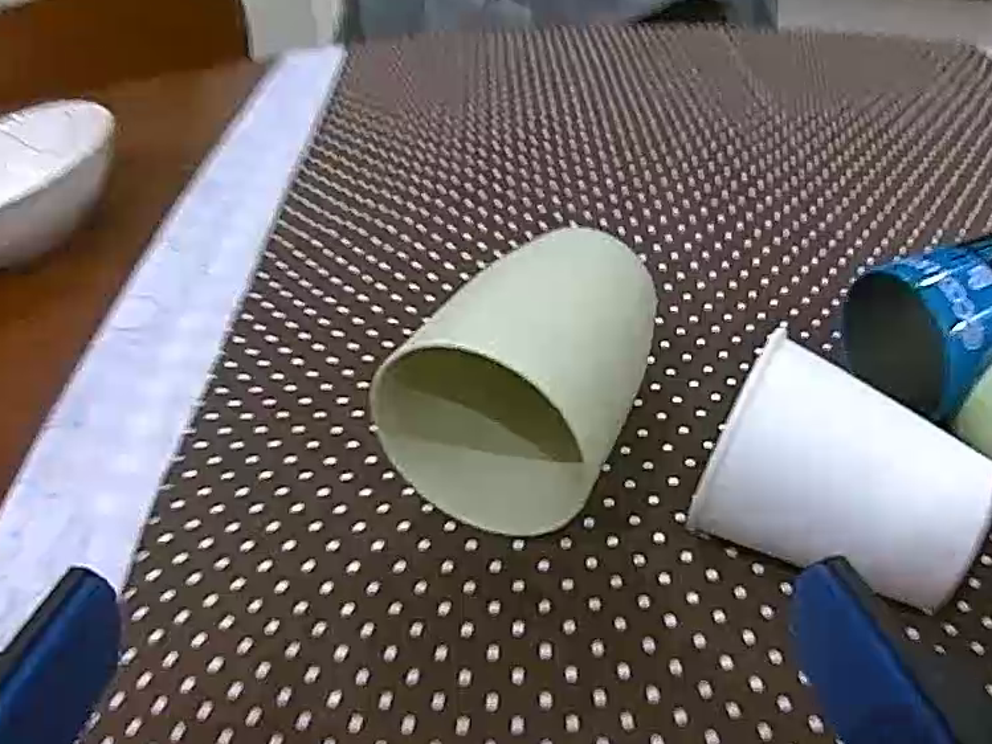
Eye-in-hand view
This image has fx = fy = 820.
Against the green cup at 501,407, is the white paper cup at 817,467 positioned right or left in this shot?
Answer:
Right.
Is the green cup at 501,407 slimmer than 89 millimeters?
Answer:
Yes.
